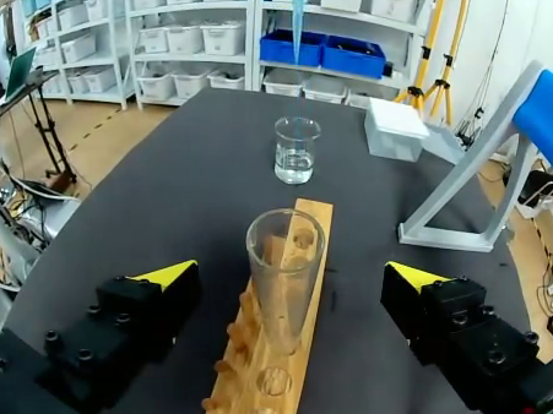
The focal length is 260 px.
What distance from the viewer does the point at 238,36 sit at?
1.548m

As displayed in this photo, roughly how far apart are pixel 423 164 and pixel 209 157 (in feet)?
1.315

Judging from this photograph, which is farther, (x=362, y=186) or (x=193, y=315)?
(x=362, y=186)

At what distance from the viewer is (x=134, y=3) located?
4.720 feet

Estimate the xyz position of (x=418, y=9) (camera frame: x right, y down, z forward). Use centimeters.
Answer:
(105.8, -145.4, 128.8)

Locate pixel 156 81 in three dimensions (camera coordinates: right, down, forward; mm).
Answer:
(-1031, -1013, 1815)

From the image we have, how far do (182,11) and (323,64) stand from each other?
1.541m

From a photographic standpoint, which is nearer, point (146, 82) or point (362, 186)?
point (362, 186)

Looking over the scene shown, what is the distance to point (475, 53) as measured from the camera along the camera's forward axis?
1.438 m

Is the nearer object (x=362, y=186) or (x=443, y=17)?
(x=362, y=186)

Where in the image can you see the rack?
(263,402)

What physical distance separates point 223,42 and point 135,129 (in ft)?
3.389

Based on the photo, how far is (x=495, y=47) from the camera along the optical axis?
4.221 ft

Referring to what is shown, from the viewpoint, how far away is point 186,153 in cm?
43.3

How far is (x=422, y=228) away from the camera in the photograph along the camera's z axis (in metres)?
0.311

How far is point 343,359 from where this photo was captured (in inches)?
8.53

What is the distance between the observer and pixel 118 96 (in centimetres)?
210.9

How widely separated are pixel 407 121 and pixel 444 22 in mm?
1924
